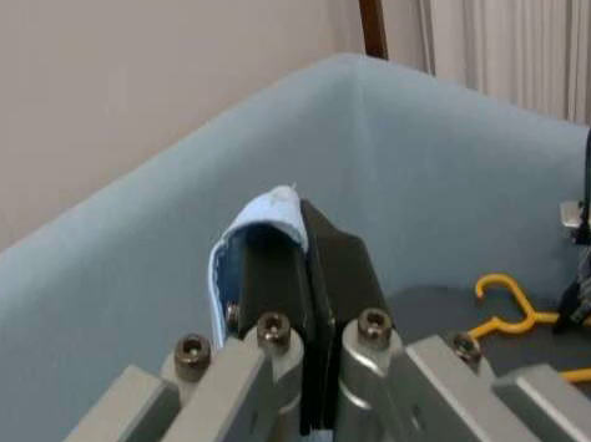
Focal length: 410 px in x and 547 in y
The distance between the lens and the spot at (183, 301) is 54.3 centimeters.
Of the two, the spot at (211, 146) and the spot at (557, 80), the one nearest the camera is the spot at (211, 146).
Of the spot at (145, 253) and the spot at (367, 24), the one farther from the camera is the spot at (367, 24).
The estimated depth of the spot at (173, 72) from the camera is 66.6 centimeters.
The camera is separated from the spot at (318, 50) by 91.2 centimeters.
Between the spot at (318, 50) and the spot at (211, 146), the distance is 41.4 centimeters.
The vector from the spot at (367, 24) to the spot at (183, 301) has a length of 58.1 centimeters.
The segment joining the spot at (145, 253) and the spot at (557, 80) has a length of 106.9 centimeters.
